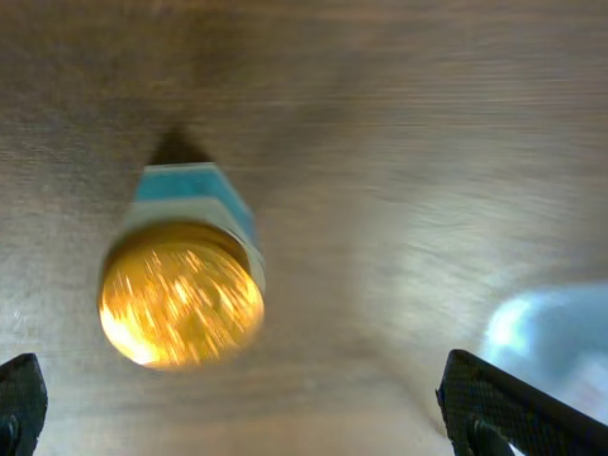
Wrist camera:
Depth estimate for the gold-lidded jar, please. Report lengths in centimeters. Tell me briefly.
=> Looks like 9.8 centimetres.
Measure the width of the gold-lidded jar from the image. Report lengths in centimeters. Tell me briefly.
=> I'd say 3.7 centimetres.
